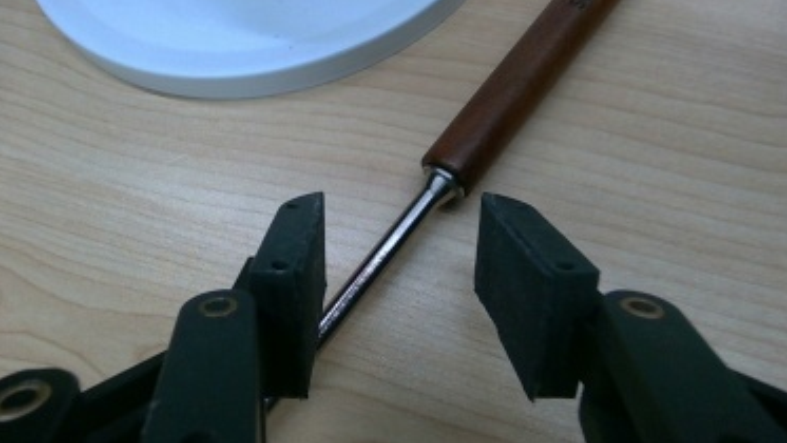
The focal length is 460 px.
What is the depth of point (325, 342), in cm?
12.0
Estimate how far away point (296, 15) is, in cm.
16.1
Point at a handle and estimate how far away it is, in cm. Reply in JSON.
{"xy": [465, 150], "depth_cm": 12.8}
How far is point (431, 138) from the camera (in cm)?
14.8
